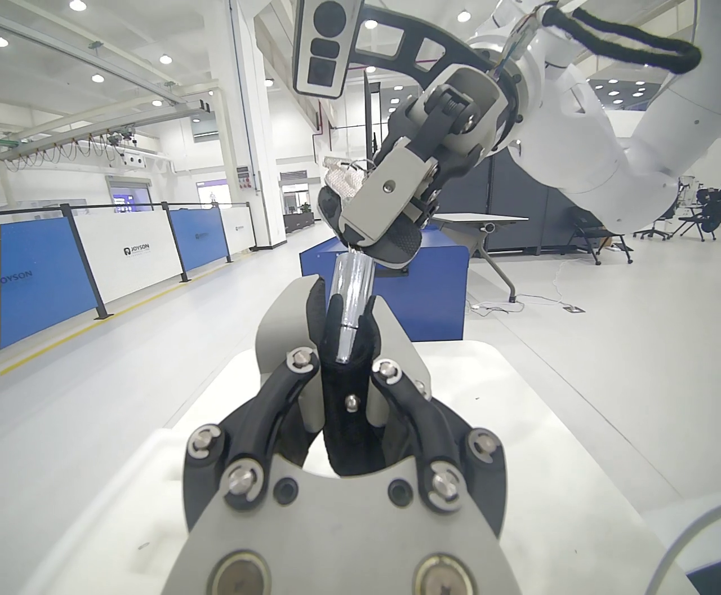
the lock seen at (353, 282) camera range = 0.118 metres.
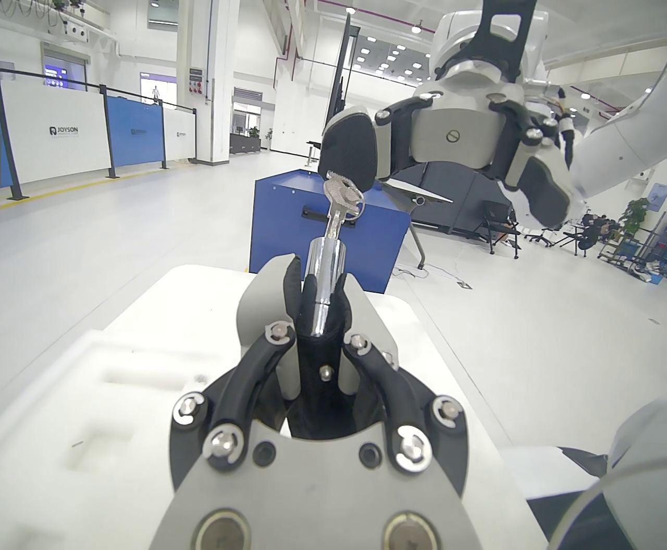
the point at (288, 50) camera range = 6.071 metres.
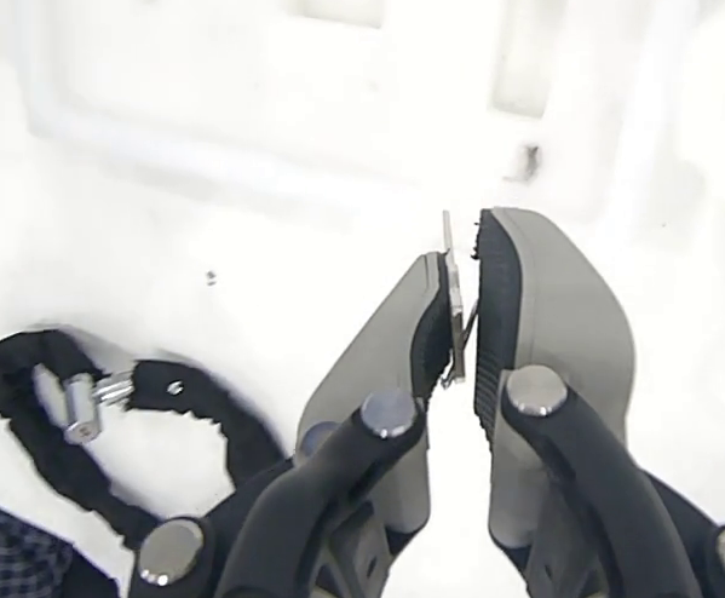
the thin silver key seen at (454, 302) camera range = 0.116 metres.
